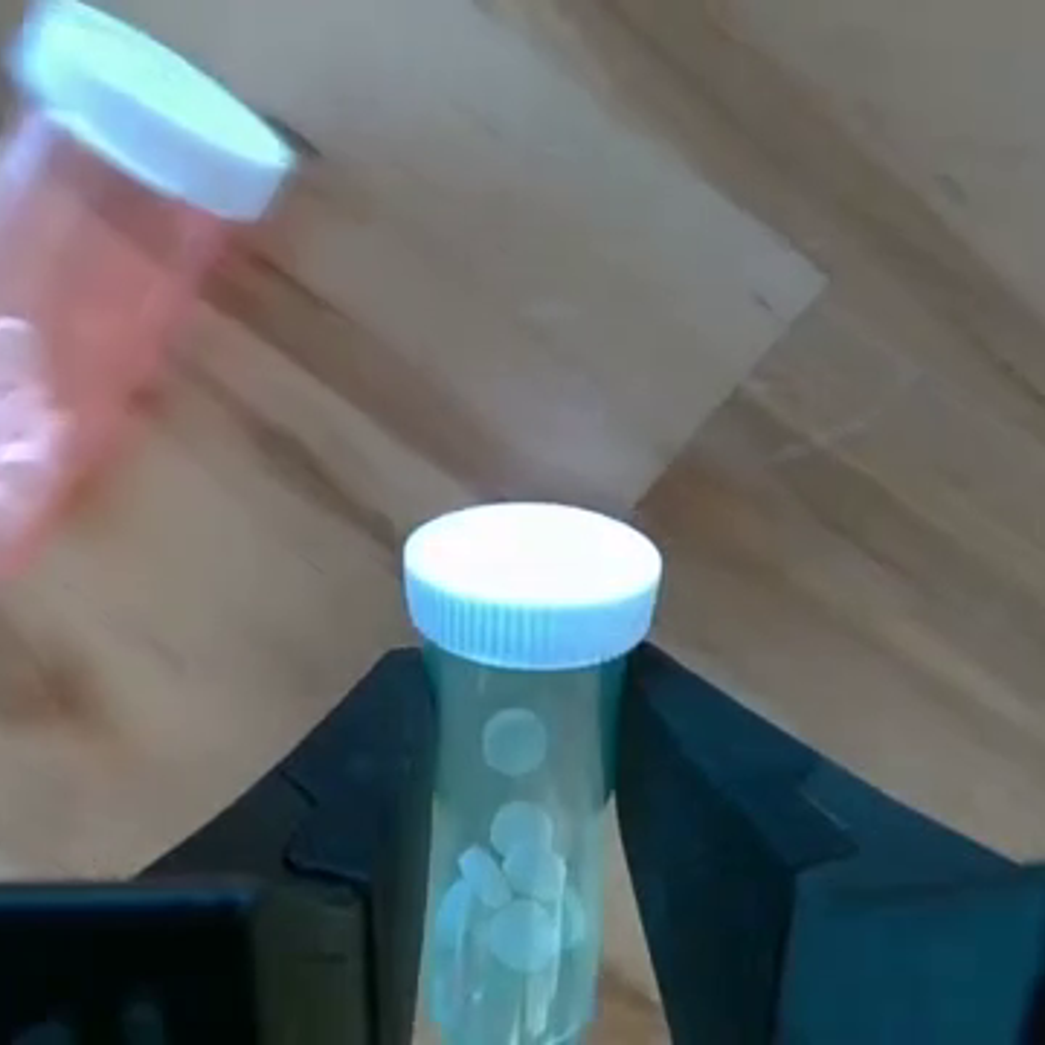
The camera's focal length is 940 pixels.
(1) Which side of centre, left or right, is the only one the pink bottle at [42, 320] is present in?
Solution: Left
(2) If the photo is revealed on screen with an upward wipe, which of the pale green medicine bottle at [512, 843] or the pink bottle at [42, 320] shows up first?
Solution: The pale green medicine bottle
(3) From the camera's view, to catch the pale green medicine bottle at [512, 843] before it topples sideways into the pink bottle at [42, 320], put the support on its left or right side?
Solution: Left
(4) If a waterline drawn on the image rose steadily from its bottom edge, which of the white cap at [526, 582] or the pale green medicine bottle at [512, 843] would it reach last?
Solution: The white cap
